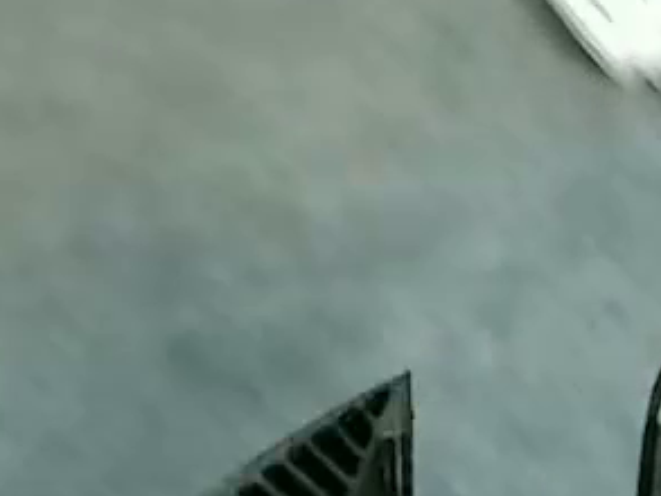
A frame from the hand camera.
In the real scene, the point at (215, 55) and the point at (465, 57) are separated by 0.090 meters, point to point.
The camera's distance to the point at (422, 86) comes out to 0.317 meters.
The point at (5, 456) lies at a distance from the point at (441, 310) of about 0.153 meters.
